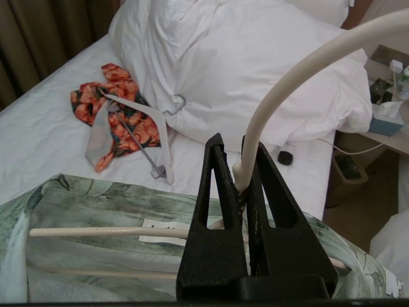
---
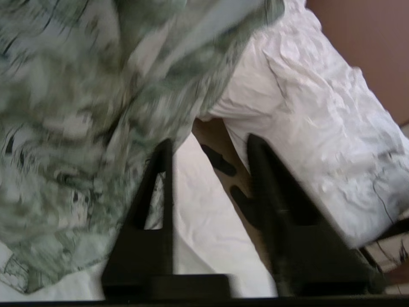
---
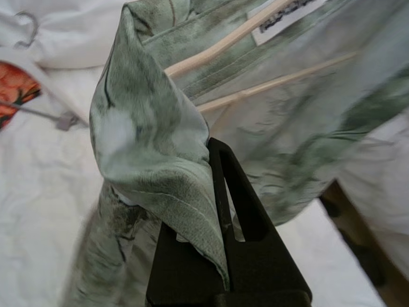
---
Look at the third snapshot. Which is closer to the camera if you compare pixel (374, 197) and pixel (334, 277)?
pixel (334, 277)

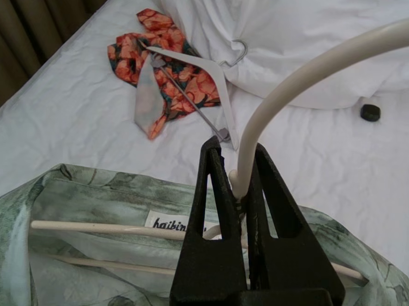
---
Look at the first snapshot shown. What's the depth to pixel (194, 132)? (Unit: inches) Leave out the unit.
39.0

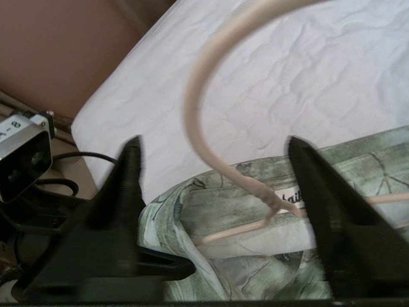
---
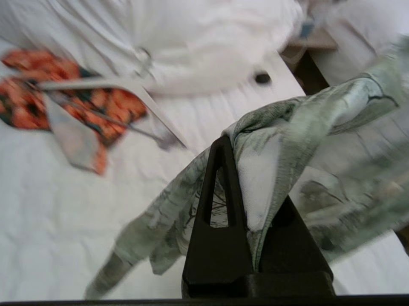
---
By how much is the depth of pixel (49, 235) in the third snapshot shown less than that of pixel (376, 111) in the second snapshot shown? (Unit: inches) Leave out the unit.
33.9

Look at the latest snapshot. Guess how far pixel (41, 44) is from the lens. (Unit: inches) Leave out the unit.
32.8

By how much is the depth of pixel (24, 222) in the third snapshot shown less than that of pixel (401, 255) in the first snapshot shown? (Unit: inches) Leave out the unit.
16.7

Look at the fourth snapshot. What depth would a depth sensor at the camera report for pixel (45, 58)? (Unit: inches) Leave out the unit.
64.8

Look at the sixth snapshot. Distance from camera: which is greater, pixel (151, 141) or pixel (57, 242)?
pixel (151, 141)

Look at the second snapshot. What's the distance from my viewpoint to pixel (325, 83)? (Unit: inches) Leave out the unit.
45.7

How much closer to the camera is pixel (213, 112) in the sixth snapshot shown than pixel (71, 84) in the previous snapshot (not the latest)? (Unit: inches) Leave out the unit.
25.9

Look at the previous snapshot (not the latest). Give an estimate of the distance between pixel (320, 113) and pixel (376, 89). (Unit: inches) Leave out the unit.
4.0

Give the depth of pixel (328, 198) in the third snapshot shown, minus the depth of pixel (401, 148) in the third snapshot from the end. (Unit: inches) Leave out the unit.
26.2

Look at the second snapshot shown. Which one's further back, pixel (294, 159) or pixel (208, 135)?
pixel (208, 135)

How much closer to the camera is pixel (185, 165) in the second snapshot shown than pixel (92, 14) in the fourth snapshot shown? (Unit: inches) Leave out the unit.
42.3

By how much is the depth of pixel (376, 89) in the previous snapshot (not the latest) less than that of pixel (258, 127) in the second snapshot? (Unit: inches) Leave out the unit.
28.7

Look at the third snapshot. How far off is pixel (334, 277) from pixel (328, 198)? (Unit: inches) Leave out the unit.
37.2

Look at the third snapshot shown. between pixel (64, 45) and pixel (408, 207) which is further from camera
pixel (408, 207)

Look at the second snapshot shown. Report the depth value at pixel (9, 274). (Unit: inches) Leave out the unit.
17.7

